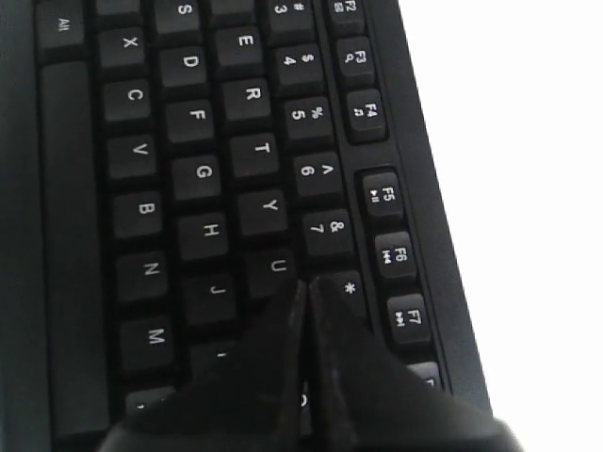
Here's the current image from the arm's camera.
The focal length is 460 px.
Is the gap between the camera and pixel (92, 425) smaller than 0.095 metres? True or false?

False

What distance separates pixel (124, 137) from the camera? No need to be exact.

Roughly 0.15 metres

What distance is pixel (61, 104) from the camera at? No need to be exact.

Roughly 0.15 metres

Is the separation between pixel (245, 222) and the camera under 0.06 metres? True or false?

False

